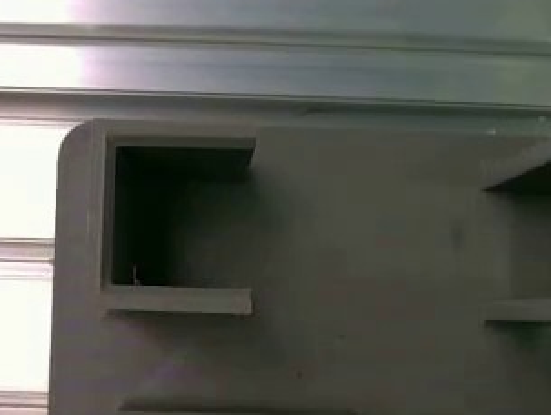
1. Give an estimate of the distance between the spot at <357, 113> and the spot at <346, 315>. (in centimeters) Leave out the unit.
5.4
2. Estimate the distance between the camera and the spot at <357, 113>. (in centimeters) Leave out the unit.
19.7
3. Under 10 cm from the camera, the spot at <450, 192>?
no
4. How far back from the lens is the spot at <493, 75> in centimeters? Leave out the unit.
20.2
5. how far away is the spot at <175, 57> from the camera in this shot
(in centimeters) Leave out the unit.
19.4
